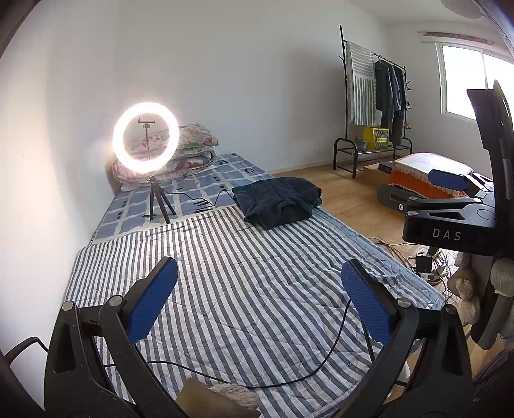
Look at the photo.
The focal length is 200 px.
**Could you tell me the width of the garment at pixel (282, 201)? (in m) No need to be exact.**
0.32

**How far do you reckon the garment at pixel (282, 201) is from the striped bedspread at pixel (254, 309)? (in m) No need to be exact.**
0.41

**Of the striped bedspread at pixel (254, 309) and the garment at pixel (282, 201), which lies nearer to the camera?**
striped bedspread

